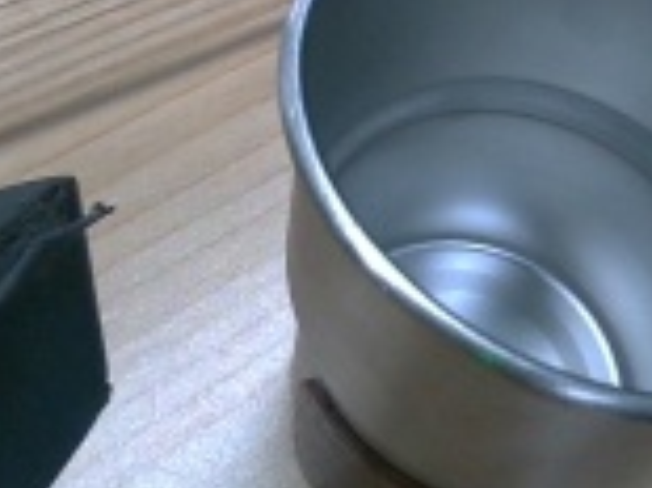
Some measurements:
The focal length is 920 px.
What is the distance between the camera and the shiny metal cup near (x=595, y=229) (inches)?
6.2 inches
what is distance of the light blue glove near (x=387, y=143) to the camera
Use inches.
Not in the image
